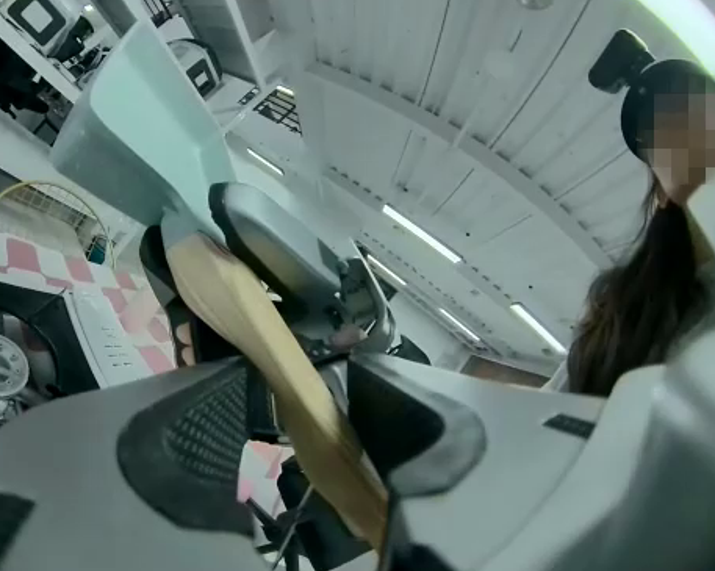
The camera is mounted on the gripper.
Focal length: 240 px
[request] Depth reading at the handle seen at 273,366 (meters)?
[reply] The camera is 0.08 m from the handle seen at 273,366.
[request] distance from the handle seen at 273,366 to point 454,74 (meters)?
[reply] About 2.18 m, straight-line.
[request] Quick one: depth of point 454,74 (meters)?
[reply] 1.35 m from the camera.
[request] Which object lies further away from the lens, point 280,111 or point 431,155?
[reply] Point 280,111 is the farther one.
